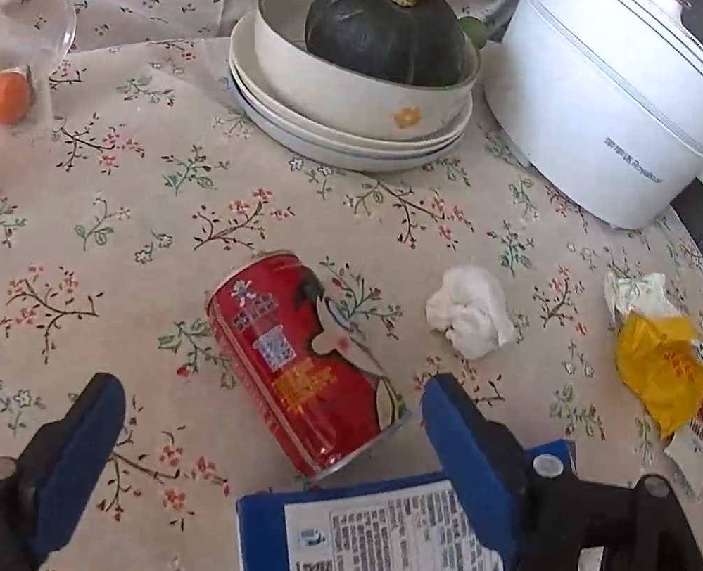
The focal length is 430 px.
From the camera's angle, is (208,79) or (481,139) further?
(481,139)

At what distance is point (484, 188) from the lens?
30.2 centimetres

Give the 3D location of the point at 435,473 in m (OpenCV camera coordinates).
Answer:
(0.038, 0.079, 0.169)

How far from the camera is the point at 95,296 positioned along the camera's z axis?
185 millimetres

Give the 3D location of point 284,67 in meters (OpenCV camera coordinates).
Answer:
(-0.034, -0.122, 0.218)

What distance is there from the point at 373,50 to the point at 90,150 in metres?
0.182

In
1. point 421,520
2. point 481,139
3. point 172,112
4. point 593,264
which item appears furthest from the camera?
point 481,139

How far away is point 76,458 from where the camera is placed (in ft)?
0.241

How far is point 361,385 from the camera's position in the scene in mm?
153

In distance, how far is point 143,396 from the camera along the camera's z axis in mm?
171

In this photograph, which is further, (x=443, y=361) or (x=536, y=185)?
(x=536, y=185)

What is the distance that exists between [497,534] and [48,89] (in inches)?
13.10

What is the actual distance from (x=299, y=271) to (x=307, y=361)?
38 millimetres

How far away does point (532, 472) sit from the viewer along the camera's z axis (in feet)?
0.262

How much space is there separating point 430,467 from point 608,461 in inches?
5.17

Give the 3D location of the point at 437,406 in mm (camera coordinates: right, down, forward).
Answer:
(24, 32, 112)

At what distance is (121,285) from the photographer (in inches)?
7.56

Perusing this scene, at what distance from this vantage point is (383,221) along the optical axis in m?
0.259

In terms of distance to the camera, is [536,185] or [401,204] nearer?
[401,204]

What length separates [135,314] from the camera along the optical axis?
7.39 inches

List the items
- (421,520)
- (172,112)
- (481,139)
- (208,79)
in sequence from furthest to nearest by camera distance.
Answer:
(481,139)
(208,79)
(172,112)
(421,520)

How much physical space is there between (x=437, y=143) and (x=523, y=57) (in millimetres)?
131

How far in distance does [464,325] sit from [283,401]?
0.345ft
